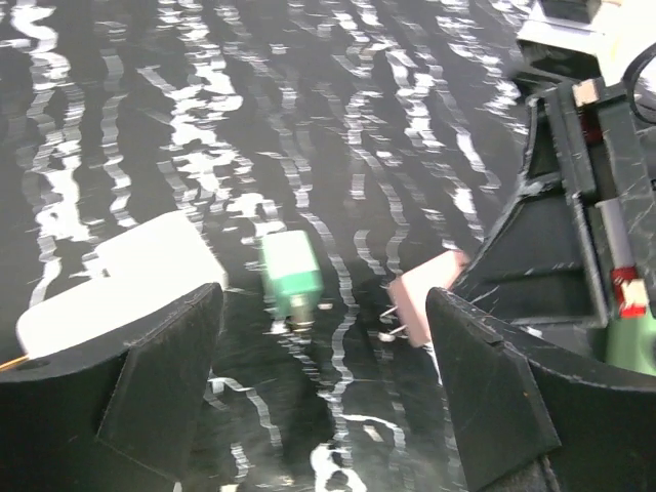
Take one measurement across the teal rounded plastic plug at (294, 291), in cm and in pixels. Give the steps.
Actual size ≈ 6.9 cm
Endpoints: (282, 231), (302, 329)
Apparent size = sqrt((302 - 282)^2 + (329 - 231)^2) = 100 px
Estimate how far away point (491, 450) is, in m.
0.096
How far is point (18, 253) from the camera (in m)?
0.259
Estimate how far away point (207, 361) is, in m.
0.141
